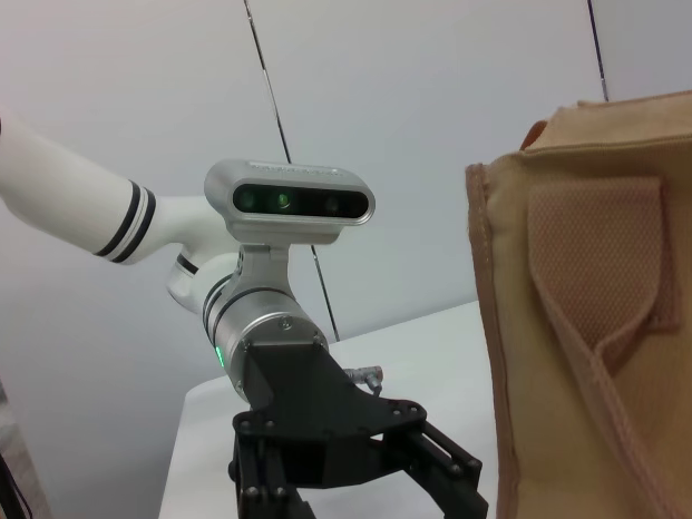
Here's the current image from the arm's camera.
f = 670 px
Work out how far the point at (109, 373) is from the camera's viewpoint.
A. 2008 mm
B. 3195 mm
C. 1261 mm
D. 792 mm
-> D.
how far away is the point at (548, 433) from the camera in this shot
A. 290 mm
B. 141 mm
C. 69 mm
D. 34 mm
-> A.
The point at (312, 79) from the point at (110, 401), distance?
A. 204 mm
B. 440 mm
-> B.
what is distance of the point at (312, 79) to the camera
A. 767 mm
B. 1282 mm
-> A.
How much further away from here is the point at (110, 401) than the point at (600, 437)?
A. 358 mm
B. 528 mm
C. 780 mm
D. 242 mm
-> B.
Distance between the point at (548, 433) and the point at (600, 437) please
A. 25 mm
B. 7 mm
C. 14 mm
D. 45 mm
-> A.
